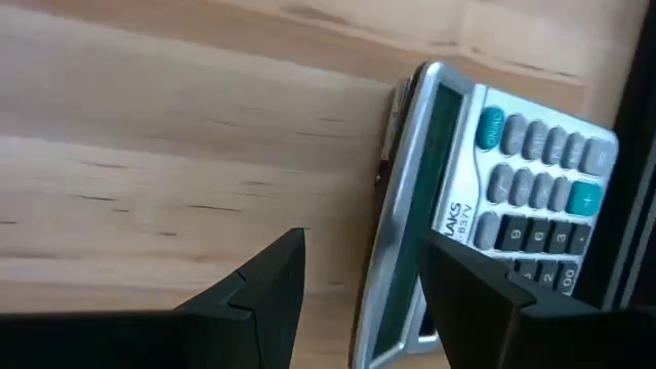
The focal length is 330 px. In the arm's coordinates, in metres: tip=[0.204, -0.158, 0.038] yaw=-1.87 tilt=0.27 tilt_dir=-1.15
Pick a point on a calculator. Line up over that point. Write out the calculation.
Calculator: pixel (495, 170)
Where the gripper would land: (336, 205)
Error right in the picture ≈ 0.067 m
Error up in the picture ≈ 0.017 m
Picture right, in the arm's axes = (cos(yaw), sin(yaw)) = (cos(-1.87), sin(-1.87)) = (-0.295, -0.956)
Picture up, in the arm's axes = (-sin(yaw), cos(yaw)) = (0.956, -0.295)
Move = error right × picture right + error up × picture up = 0.067 × (-0.295, -0.956) + 0.017 × (0.956, -0.295) = (-0.004, -0.069) m
Target = tip + move = (0.204, -0.158) + (-0.004, -0.069) = (0.200, -0.227) m
Distance to move = √((-0.004)² + (-0.069)²) = 0.069 m
Lined up to begin with (within 0.02 m)? 0.069 ≥ 0.02, so no
